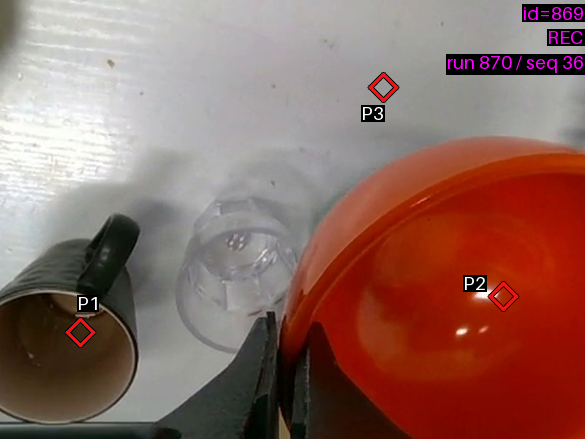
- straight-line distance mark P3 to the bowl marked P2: 15.3 cm.
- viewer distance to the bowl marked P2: 18.0 cm.
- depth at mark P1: 29.4 cm.
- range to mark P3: 29.8 cm.
